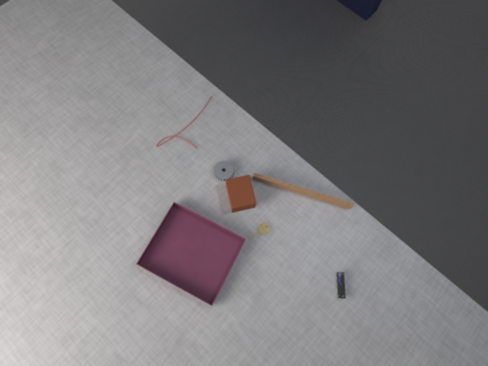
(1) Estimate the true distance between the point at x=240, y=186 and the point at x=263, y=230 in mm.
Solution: about 107 millimetres
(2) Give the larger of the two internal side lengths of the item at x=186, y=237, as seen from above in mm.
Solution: about 169 millimetres
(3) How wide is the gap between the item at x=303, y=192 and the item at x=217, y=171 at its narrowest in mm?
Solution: about 43 millimetres
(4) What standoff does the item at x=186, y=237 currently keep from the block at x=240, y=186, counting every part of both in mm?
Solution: about 39 millimetres
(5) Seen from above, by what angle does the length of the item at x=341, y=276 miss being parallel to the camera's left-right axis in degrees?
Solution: about 88°
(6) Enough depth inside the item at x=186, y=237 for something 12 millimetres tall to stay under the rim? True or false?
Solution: true
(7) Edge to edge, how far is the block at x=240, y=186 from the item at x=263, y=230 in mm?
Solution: about 36 millimetres
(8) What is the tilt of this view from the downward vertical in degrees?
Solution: about 19°
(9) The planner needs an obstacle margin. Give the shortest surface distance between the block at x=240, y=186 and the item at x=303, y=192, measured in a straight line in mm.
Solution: about 9 millimetres
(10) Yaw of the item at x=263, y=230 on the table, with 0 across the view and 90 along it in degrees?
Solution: about 32°
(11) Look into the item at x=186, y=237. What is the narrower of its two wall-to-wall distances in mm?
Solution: about 142 millimetres
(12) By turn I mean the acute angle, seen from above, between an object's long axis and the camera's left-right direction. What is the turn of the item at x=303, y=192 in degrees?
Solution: about 17°
